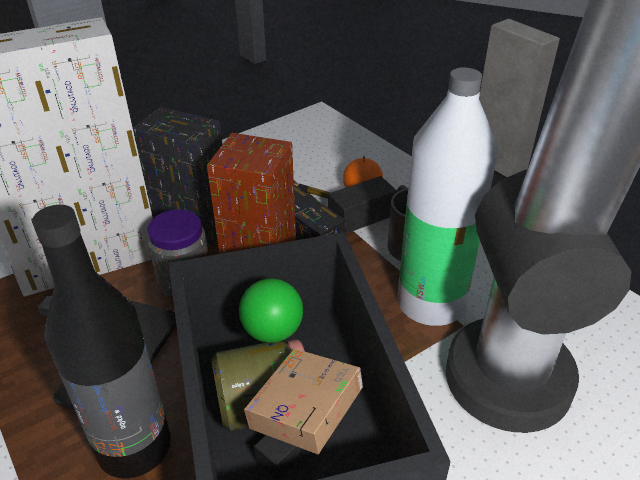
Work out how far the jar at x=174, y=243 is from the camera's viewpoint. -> I'd estimate 75.5 centimeters.
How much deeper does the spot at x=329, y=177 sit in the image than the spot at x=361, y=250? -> 13.7 centimeters.
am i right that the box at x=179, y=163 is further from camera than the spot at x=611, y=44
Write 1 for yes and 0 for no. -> 1
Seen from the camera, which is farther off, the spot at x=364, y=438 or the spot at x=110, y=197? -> The spot at x=110, y=197, it's more distant.
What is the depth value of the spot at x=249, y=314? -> Close to 64.0 centimeters.
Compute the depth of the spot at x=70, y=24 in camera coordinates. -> Close to 69.9 centimeters.
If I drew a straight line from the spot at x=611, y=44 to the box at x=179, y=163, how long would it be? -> About 53.8 centimeters.
